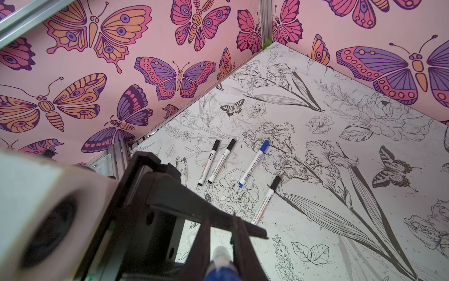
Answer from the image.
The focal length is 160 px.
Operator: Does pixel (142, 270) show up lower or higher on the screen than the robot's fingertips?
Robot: lower
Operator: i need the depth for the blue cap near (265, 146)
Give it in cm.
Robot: 43.0
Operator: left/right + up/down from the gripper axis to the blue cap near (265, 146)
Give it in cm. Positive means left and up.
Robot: (-12.6, -12.8)
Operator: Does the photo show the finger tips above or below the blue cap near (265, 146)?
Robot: below
